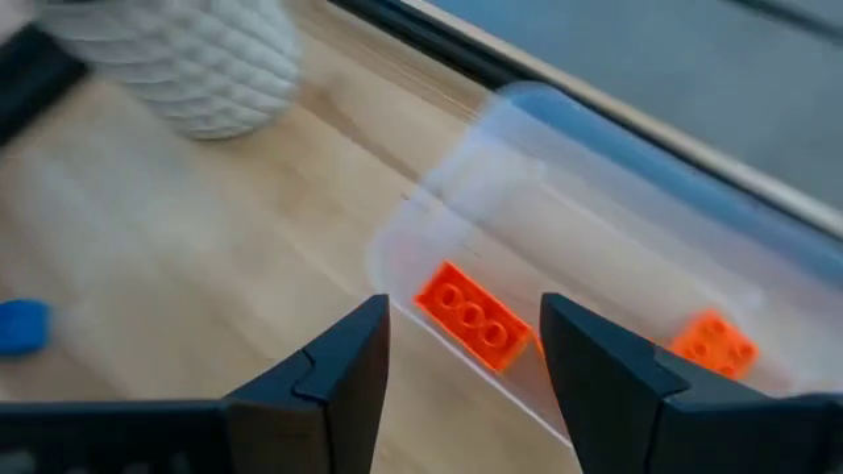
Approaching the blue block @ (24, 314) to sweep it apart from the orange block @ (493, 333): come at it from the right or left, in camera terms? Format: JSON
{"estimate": "right"}
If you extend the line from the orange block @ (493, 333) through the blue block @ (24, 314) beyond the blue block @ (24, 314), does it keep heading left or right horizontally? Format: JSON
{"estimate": "left"}
